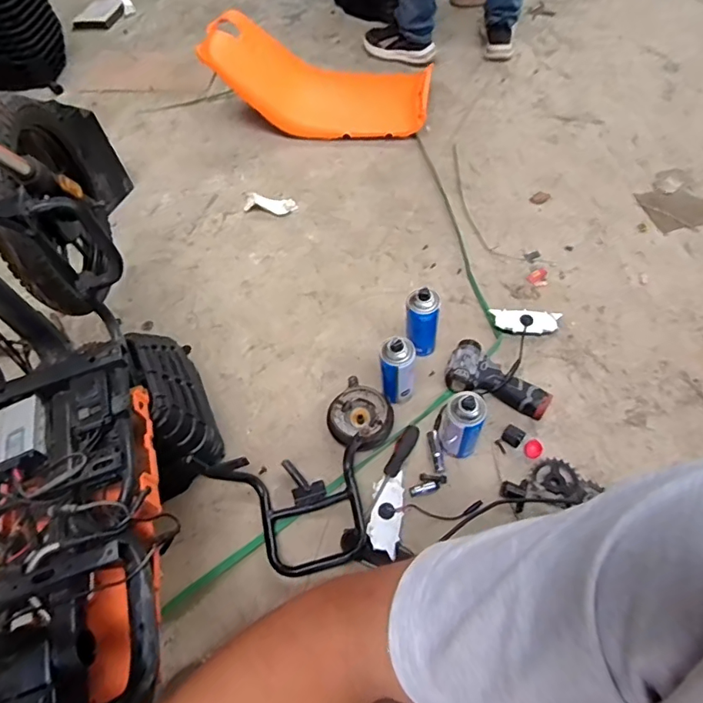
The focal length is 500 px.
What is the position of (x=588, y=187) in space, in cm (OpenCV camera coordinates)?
(60.6, -42.1, 128.5)

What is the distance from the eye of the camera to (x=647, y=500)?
0.199 meters

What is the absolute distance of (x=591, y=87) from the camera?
5.073 ft

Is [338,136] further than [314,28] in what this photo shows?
No

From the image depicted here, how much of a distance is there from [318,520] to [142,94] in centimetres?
159.2

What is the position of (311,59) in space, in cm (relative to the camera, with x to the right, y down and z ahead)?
(-14.0, -101.2, 173.6)

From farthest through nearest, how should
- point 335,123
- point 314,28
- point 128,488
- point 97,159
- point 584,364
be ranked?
point 314,28 → point 335,123 → point 97,159 → point 584,364 → point 128,488

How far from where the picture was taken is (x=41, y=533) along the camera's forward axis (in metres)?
0.663

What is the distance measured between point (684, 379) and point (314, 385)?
747 mm

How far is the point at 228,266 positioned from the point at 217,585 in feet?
2.410

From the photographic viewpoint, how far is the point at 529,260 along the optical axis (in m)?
1.187

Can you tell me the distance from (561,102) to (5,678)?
181.3 cm

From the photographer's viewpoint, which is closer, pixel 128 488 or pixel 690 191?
pixel 128 488

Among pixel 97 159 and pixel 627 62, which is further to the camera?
pixel 627 62

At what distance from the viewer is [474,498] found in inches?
35.57

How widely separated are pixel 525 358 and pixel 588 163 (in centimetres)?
65.3

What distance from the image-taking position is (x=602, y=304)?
1100 mm

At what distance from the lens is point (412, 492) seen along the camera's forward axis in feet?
2.980

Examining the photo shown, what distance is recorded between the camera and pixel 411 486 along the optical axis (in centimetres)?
91.7

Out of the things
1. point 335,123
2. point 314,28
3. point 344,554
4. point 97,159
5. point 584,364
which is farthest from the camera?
point 314,28

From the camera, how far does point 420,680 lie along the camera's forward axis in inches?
9.81

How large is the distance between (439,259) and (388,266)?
0.125 m

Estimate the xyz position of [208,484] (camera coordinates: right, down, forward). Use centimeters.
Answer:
(-27.6, 25.8, 96.8)
